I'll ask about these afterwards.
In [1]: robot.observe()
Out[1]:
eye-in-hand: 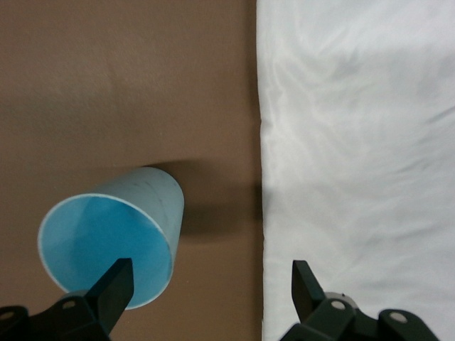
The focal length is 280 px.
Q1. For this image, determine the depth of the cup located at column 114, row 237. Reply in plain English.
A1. I'd estimate 20.1 cm.

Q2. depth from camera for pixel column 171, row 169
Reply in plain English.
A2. Close to 22.1 cm.

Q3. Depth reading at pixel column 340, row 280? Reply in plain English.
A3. Somewhere near 23.6 cm.

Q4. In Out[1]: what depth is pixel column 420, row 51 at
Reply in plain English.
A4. I'd say 18.0 cm.

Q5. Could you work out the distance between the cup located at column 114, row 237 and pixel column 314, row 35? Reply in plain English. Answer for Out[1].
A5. roughly 19.7 cm

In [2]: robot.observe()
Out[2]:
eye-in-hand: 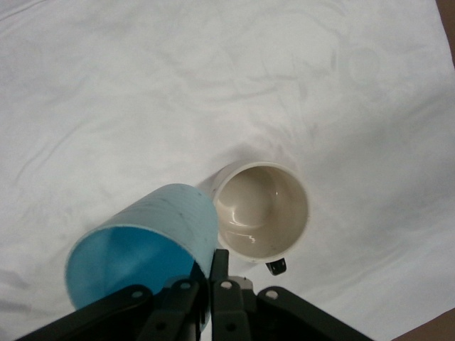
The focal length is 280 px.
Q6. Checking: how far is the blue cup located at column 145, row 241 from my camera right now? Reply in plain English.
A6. 19.7 cm from the camera.

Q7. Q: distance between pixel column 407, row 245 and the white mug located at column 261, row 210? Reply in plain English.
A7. Close to 21.1 cm.

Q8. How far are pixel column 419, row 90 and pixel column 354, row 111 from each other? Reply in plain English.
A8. My estimate is 9.0 cm.

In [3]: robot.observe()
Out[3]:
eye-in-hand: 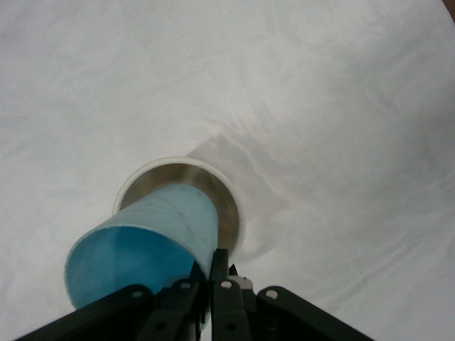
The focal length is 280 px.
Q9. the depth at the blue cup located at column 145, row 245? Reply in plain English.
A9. The depth is 19.5 cm.

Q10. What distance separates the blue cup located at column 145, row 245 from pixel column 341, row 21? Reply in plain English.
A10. ~26.4 cm

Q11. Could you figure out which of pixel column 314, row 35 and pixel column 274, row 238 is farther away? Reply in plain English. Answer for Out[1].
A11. Pixel column 274, row 238, by depth.

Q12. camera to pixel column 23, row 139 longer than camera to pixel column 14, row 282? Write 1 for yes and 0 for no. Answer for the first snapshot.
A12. 0

